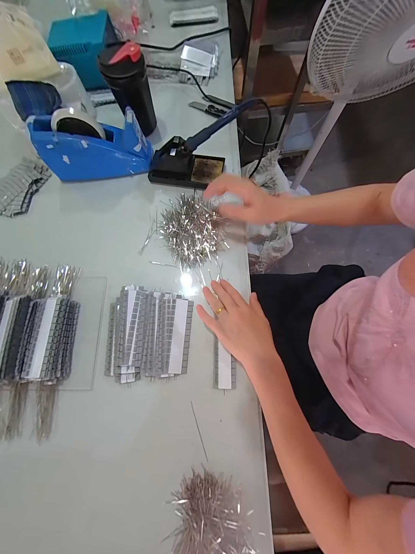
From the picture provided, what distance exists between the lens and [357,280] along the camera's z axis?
43.6cm

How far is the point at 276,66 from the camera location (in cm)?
100.9

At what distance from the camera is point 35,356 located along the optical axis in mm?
345

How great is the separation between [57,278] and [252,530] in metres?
0.51

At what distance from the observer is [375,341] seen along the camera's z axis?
279 millimetres

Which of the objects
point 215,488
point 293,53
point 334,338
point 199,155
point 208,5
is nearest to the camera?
point 215,488

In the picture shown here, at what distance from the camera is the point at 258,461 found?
325mm

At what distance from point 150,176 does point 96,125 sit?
0.12 m

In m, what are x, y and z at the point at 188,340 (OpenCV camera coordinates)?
(-0.035, 0.113, 0.372)

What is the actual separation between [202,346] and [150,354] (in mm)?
96

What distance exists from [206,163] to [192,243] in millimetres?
196

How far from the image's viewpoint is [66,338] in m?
0.37

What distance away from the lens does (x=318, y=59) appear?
1.651ft

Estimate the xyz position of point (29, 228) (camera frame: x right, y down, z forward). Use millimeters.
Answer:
(-381, -104, 444)

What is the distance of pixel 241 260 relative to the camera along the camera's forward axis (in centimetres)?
41.1

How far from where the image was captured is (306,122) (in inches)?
43.72

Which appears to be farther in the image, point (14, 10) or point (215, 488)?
point (14, 10)

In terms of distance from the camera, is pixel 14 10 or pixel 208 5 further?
pixel 208 5

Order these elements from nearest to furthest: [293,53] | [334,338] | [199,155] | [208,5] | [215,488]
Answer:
[215,488] → [334,338] → [199,155] → [208,5] → [293,53]

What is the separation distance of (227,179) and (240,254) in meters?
0.14

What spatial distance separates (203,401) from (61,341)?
264 millimetres

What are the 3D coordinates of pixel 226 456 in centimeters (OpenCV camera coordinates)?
(3.0, 28.0, 32.6)

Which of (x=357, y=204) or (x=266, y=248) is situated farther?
(x=266, y=248)
